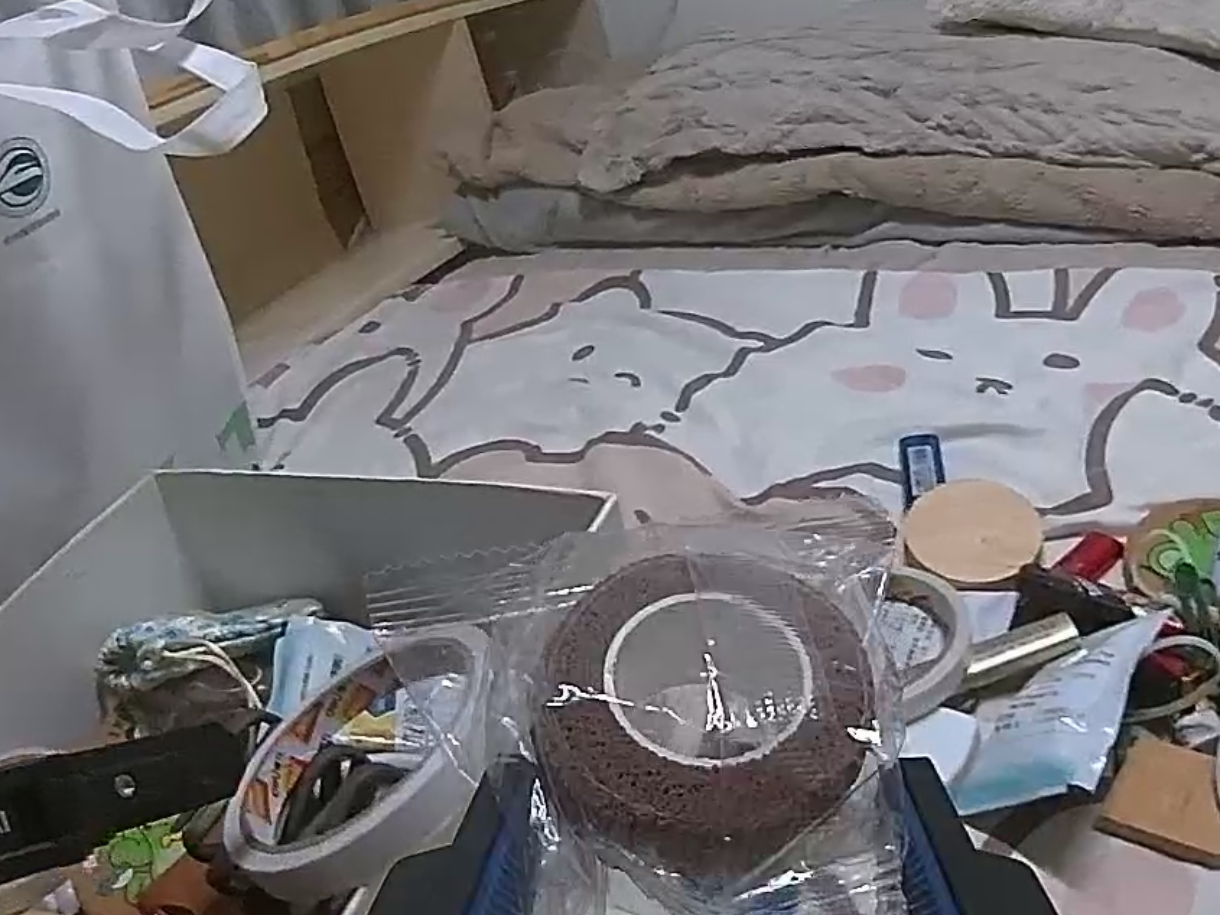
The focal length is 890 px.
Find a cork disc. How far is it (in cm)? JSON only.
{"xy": [966, 534], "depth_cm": 40.5}
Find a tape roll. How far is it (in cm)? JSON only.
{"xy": [702, 692], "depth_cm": 12.1}
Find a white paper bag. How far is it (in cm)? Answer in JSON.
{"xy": [12, 313], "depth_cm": 34.8}
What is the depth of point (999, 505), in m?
0.415
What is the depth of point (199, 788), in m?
0.172
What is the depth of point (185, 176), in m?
0.827
